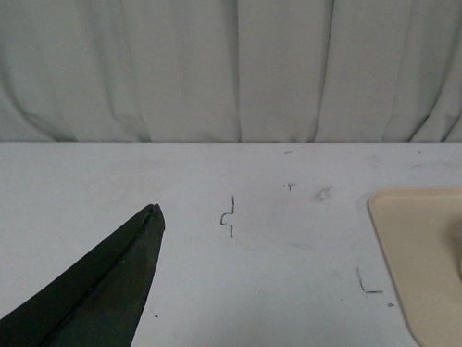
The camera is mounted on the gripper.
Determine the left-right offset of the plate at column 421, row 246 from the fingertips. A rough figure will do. Right 16cm.
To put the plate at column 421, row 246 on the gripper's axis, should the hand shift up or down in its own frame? Down.
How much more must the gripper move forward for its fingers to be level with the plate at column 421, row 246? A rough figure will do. Around 22cm.
